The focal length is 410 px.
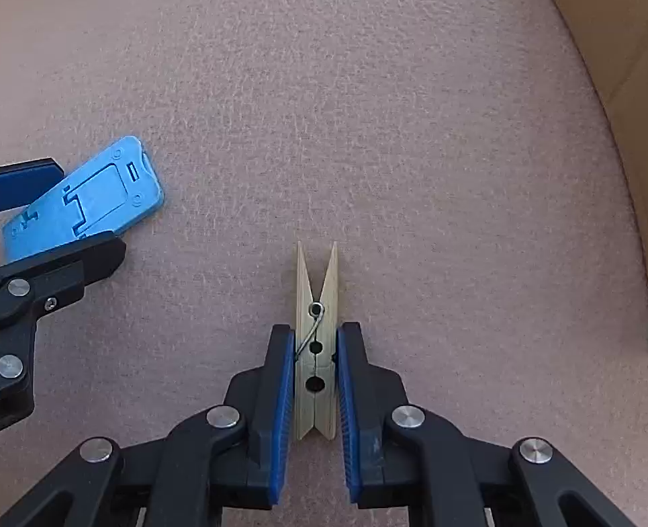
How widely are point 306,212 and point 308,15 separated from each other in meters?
0.092

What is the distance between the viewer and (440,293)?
0.422ft

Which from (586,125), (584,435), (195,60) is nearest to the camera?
(584,435)

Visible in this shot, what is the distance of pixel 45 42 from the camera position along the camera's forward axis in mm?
176

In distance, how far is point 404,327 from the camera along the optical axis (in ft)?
0.419

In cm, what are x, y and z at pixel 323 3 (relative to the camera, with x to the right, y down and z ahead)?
(0.0, -11.4, 15.8)

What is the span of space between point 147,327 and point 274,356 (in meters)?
0.060

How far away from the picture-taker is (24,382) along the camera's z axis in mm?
78

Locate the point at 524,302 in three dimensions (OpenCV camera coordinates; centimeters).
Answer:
(6.6, 1.4, 12.5)

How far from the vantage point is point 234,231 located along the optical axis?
0.457 feet

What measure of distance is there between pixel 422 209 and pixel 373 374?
62mm

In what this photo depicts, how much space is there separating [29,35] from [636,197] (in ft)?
1.074

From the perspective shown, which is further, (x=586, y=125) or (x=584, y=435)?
(x=586, y=125)

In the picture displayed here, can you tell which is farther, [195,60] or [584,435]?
[195,60]

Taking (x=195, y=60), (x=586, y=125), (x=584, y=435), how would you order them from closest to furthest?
(x=584, y=435), (x=586, y=125), (x=195, y=60)

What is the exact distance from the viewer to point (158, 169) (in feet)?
0.484

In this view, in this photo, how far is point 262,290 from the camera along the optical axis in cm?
13.4

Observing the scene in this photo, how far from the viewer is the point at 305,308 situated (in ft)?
0.404

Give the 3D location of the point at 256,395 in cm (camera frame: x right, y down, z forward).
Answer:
(-1.5, 2.9, 8.7)

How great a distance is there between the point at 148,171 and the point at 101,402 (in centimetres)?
8.8

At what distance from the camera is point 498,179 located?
13.4cm

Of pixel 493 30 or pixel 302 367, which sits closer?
pixel 302 367

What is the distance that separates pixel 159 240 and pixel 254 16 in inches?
4.23
